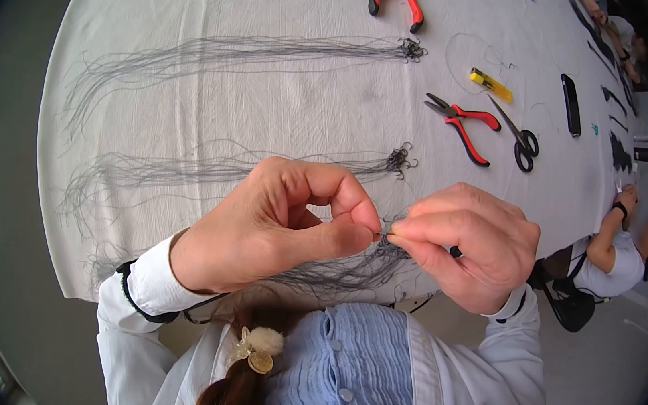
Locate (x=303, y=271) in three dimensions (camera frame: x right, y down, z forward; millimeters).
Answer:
(-23, 75, 262)

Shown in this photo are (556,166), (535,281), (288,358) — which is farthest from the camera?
(535,281)

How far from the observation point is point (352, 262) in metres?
0.27

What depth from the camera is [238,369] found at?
0.14 metres

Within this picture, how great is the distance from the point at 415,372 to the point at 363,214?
0.466 ft

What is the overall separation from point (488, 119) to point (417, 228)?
246 millimetres

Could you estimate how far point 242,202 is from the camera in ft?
0.39

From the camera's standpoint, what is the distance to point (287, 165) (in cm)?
12.8

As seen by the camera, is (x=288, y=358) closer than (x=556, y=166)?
Yes

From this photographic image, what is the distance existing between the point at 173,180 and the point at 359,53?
0.24m

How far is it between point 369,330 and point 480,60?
37.0 centimetres

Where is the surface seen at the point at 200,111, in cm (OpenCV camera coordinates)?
(-12.8, -9.4, 22.1)

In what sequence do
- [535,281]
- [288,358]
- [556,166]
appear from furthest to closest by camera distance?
1. [535,281]
2. [556,166]
3. [288,358]

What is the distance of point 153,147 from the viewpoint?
0.22m

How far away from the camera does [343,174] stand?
13.7cm

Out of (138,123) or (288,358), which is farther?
(138,123)

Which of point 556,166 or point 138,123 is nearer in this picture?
point 138,123

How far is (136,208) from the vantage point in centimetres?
22.5

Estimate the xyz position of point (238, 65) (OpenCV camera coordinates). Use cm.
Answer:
(-9.0, -14.3, 21.9)

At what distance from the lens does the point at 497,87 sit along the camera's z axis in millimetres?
257

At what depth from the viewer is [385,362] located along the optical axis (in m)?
0.17

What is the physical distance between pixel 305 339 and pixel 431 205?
6.49 inches

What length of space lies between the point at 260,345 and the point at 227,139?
0.19 m
